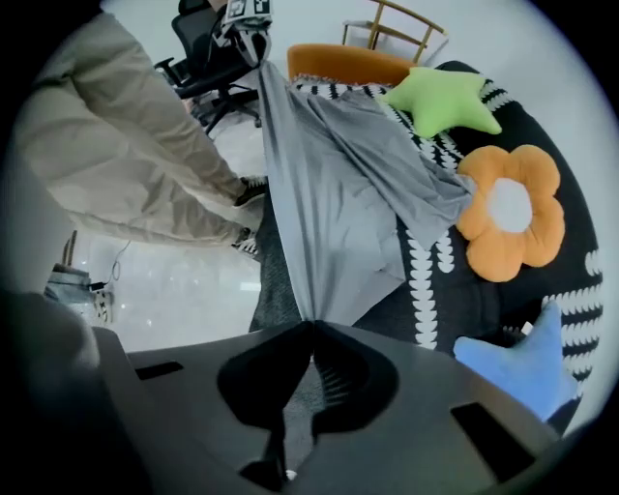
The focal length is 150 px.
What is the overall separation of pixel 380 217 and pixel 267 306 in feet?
0.733

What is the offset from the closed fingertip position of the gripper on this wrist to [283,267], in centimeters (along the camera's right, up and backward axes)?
(-3.3, 2.1, -11.2)

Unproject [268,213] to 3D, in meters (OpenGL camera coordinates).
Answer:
(-0.073, 0.057, -0.245)

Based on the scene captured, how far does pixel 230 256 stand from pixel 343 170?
644 millimetres

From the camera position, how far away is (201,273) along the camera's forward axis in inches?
25.49

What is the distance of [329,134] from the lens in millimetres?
238

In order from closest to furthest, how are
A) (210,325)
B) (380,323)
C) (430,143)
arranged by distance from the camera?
(380,323) → (430,143) → (210,325)

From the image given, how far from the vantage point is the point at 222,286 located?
630 millimetres

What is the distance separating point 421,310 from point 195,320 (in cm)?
91.8

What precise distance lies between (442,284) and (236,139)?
1215 millimetres

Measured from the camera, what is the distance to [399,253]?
0.721 ft

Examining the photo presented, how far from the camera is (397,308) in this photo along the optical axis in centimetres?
20.4

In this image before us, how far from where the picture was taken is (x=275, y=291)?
213mm

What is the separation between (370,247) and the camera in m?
0.201

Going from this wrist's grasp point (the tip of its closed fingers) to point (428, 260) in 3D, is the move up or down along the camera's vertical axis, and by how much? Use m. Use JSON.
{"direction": "up", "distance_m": 0.027}

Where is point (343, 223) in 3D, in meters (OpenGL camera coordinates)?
(0.048, 0.032, -0.207)

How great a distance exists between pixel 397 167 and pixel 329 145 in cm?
12.9

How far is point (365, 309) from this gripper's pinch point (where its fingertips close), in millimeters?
134

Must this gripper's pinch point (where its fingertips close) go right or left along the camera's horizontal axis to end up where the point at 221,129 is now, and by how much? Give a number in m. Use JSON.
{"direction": "left", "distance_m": 0.670}

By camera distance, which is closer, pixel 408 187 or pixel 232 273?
pixel 408 187

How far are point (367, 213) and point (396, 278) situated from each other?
0.116 m

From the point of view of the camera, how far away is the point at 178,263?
0.664m

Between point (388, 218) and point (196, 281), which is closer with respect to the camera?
point (388, 218)

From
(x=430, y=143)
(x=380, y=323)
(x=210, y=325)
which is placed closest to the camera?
(x=380, y=323)

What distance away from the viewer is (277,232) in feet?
0.748

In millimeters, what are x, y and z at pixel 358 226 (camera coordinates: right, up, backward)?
(70, 28, -206)

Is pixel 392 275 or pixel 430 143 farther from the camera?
pixel 430 143
